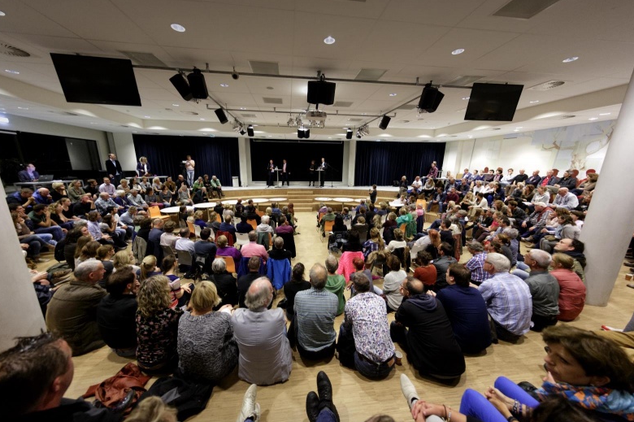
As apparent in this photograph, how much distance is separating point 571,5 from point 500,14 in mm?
624

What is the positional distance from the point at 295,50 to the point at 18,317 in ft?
14.2

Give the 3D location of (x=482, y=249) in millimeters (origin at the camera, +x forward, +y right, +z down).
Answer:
(3699, 2637, 611)

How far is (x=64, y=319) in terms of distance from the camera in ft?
7.16

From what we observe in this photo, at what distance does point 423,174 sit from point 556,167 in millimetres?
7368

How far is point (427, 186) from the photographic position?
1062cm

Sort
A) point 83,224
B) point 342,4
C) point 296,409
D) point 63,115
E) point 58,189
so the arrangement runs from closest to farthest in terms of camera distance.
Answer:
point 296,409
point 342,4
point 83,224
point 58,189
point 63,115

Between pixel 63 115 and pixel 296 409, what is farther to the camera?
pixel 63 115

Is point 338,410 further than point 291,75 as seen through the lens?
No

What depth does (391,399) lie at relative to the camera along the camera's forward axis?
1989mm

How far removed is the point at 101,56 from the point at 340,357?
5.82 metres

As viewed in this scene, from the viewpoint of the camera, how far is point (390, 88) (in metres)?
5.17

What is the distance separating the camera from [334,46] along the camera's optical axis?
10.8ft

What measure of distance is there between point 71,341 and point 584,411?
3.86 meters

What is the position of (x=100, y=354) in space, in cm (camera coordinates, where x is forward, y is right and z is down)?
(238, -231, 153)

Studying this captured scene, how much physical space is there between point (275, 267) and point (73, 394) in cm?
234

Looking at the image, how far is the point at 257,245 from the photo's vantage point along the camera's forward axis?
148 inches

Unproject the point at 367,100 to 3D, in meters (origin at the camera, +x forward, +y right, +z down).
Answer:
(6.24, 1.36, -3.00)

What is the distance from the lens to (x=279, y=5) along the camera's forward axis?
7.95ft

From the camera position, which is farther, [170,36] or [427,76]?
[427,76]

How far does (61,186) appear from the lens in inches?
246

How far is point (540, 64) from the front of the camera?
12.5 ft

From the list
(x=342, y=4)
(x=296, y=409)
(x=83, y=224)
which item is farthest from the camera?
(x=83, y=224)
